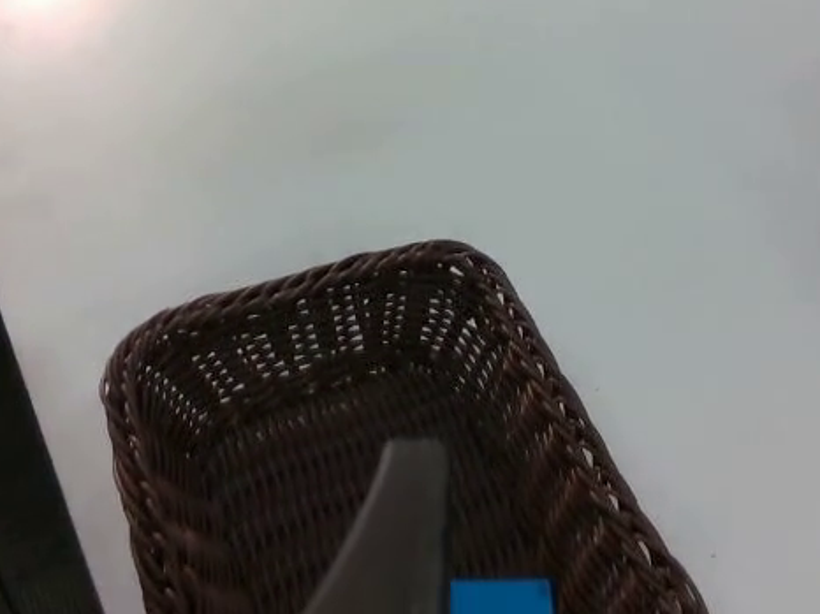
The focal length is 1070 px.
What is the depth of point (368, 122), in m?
0.693
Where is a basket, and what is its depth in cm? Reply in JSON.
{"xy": [256, 402], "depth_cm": 52.2}
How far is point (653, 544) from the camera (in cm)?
41.5
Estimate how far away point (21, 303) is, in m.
0.589
